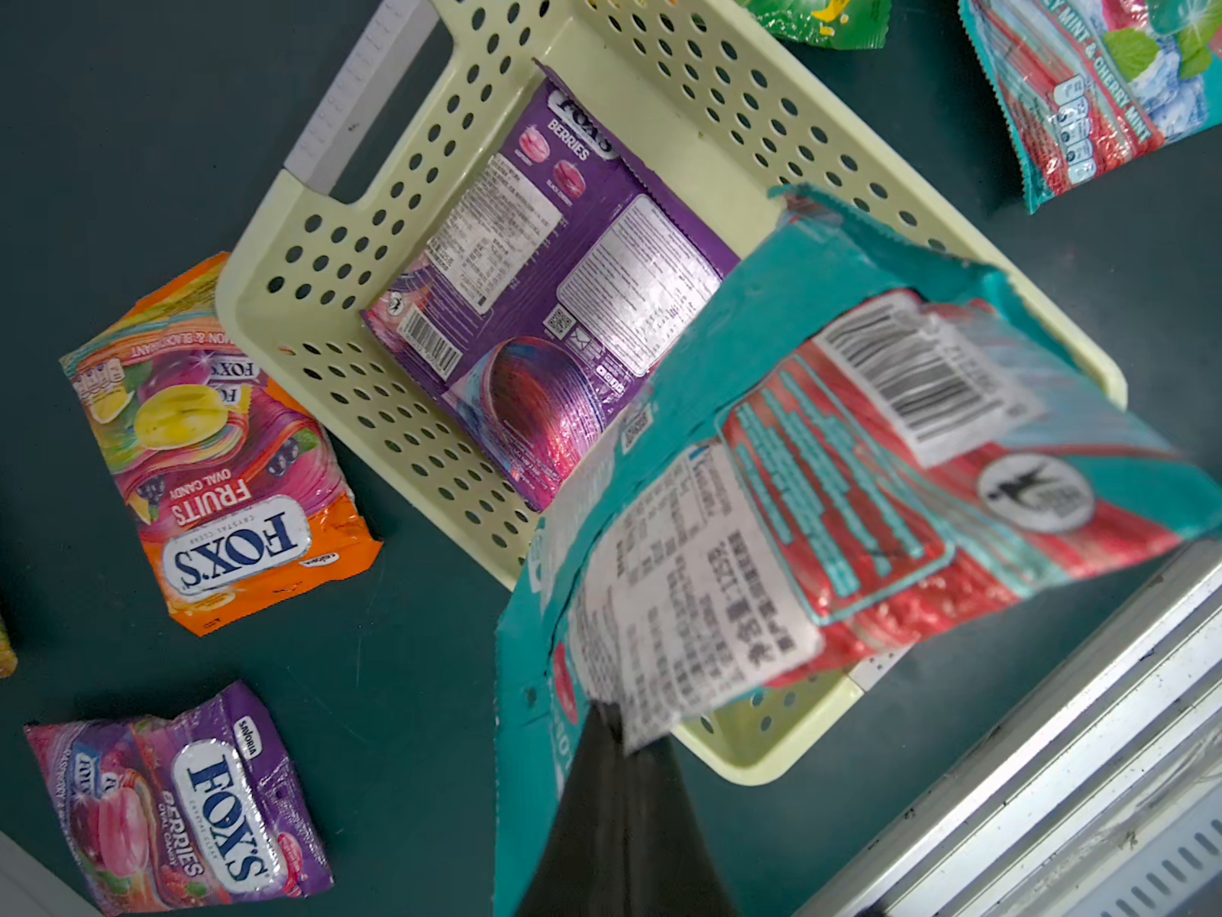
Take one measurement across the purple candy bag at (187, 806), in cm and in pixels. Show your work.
Physical span ≈ 13.8 cm
Edge pixels: (64, 832), (298, 783)
Apparent span = √((298 − 64)² + (832 − 783)²) = 239 px
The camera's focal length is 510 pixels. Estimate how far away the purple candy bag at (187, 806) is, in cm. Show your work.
Depth = focal length × physical span / apparent span = 510 × 13.8 / 239 = 29.4 cm
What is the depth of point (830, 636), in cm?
6.0
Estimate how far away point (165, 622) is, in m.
0.32
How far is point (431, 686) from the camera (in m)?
0.31
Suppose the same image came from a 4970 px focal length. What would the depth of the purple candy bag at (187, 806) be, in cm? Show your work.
Depth = focal length × physical span / apparent span = 4970 × 13.8 / 239 = 287.0 cm
